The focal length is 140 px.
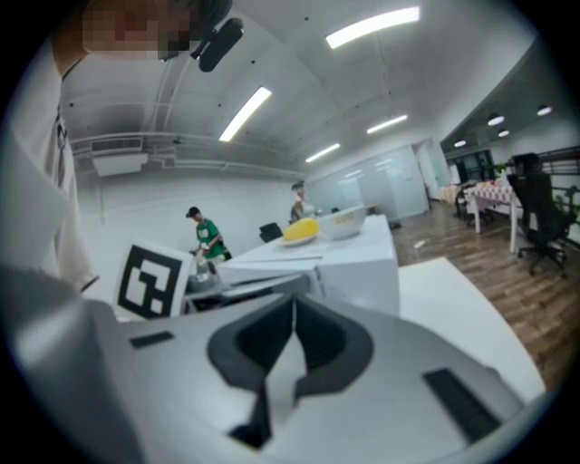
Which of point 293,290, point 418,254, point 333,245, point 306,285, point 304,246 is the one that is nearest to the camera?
point 293,290

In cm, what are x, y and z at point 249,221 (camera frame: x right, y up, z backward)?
(-123.0, 19.2, -372.2)

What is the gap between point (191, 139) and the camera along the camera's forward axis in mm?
2260

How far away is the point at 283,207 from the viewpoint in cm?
488.8

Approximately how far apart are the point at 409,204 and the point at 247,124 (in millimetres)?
5450

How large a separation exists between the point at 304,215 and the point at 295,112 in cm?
304.6

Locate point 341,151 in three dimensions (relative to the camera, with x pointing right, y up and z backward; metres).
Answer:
(1.843, 2.972, -4.744)

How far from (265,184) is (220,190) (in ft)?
5.427

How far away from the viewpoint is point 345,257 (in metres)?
0.167

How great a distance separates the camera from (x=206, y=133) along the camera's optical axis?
101.67 inches

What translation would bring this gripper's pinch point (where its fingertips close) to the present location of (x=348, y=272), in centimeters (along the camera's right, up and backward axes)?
(7.3, 0.0, -4.9)

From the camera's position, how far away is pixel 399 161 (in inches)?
144.27

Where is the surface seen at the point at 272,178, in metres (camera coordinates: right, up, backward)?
(-0.772, 1.831, -4.767)

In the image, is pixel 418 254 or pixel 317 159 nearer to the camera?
pixel 418 254

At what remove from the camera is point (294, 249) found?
0.301m

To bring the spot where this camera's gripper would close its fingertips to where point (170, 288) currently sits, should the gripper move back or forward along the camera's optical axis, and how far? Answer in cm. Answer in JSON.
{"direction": "back", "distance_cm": 3.5}

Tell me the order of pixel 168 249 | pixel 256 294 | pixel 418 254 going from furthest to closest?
pixel 418 254 → pixel 256 294 → pixel 168 249

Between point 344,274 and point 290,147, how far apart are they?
5723 millimetres

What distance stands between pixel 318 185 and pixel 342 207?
139.6 cm

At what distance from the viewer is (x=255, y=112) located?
2.609 meters

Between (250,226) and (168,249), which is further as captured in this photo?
(250,226)

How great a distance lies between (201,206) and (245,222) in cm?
119.1

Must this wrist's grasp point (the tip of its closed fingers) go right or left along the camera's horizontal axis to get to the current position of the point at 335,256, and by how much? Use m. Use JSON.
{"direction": "right", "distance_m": 0.066}

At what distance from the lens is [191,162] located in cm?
222.2

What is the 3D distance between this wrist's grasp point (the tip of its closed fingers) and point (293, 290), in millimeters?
45

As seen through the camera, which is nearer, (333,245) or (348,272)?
(348,272)

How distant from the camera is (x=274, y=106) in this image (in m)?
2.575
